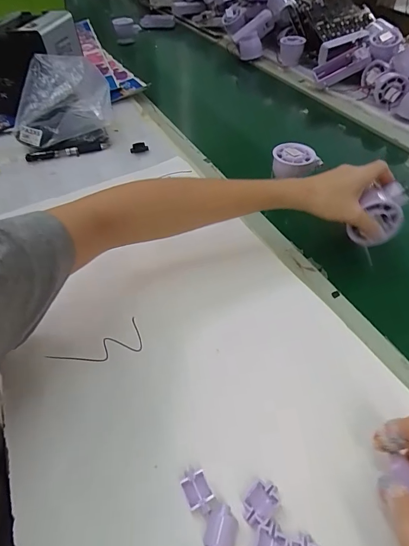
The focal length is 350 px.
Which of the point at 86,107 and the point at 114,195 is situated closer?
the point at 114,195

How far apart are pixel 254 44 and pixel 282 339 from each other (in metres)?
0.822

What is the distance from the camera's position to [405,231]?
48.3cm

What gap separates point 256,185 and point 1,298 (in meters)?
0.249

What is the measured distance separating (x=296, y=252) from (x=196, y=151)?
27.9 cm

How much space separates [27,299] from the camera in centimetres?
25.3

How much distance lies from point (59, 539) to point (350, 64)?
33.57 inches

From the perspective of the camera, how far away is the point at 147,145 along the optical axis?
0.583 metres

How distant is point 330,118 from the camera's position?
72.7cm

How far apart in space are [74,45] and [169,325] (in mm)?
620

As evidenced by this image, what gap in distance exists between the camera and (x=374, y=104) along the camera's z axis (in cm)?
66.7

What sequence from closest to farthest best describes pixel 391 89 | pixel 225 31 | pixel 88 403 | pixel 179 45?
pixel 88 403 < pixel 391 89 < pixel 225 31 < pixel 179 45

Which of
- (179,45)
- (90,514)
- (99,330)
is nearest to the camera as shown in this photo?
(90,514)

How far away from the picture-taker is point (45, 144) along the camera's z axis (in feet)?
1.874

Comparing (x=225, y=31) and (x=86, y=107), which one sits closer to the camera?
(x=86, y=107)

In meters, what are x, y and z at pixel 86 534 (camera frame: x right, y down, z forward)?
(-0.089, 0.196, 0.263)

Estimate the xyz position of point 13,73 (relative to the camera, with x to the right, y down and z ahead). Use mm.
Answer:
(-347, -364, 636)

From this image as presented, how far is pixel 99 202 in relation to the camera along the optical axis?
32.1cm

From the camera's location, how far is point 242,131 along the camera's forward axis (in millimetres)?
1085

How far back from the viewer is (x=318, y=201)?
35.9cm

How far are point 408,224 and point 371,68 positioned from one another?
15.55 inches

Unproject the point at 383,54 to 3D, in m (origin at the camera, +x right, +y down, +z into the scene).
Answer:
(0.356, -0.436, 0.696)
